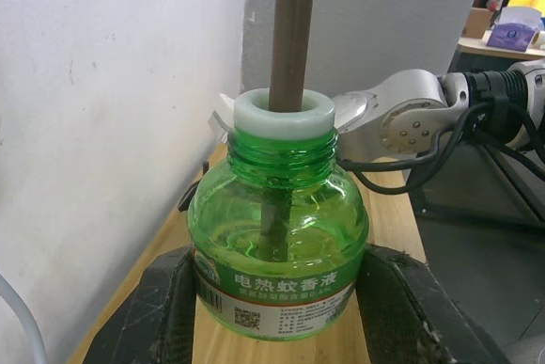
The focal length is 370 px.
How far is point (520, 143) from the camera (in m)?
0.27
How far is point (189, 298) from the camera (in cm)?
8.6
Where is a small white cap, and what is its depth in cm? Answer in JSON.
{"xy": [310, 122], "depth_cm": 7.0}
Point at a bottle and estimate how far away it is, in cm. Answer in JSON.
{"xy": [270, 291], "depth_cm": 7.8}
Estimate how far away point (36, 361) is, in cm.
20.0
